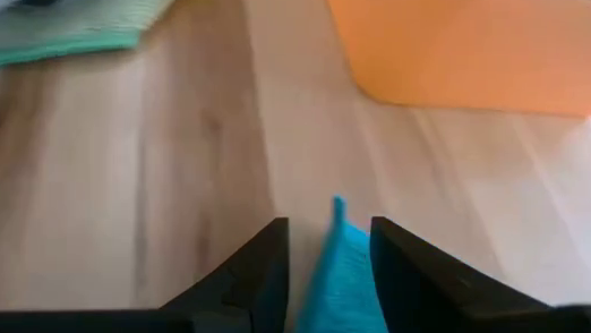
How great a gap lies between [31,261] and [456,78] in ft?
0.54

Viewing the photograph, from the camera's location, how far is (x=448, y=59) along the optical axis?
146 mm

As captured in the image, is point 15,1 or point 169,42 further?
point 169,42

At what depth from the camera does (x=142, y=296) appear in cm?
10.0

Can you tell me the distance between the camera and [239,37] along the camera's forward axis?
0.16 m

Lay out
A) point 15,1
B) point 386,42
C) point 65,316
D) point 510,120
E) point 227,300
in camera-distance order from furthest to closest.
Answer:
point 510,120 → point 386,42 → point 15,1 → point 227,300 → point 65,316

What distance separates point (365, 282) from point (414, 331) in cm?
4.5

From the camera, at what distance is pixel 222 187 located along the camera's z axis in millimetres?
124

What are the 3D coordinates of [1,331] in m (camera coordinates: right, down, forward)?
(-0.028, 0.016, 0.035)

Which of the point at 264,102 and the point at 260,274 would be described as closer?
the point at 260,274

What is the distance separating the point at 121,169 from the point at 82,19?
5.9 cm

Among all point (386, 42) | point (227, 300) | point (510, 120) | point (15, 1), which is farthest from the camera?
point (510, 120)

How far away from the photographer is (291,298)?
0.367ft

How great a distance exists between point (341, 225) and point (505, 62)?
0.10m

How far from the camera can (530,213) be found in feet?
0.52

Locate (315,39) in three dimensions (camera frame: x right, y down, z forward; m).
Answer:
(0.010, -0.061, 0.177)

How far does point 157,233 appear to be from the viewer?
4.32 inches

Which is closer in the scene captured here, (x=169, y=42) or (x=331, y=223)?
(x=331, y=223)

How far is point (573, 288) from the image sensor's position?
14.5 centimetres

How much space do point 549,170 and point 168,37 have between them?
0.19m

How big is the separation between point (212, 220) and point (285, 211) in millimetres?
25

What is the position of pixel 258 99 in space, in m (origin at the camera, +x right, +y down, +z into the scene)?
(-0.015, -0.027, 0.148)

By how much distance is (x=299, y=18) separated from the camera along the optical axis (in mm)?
181
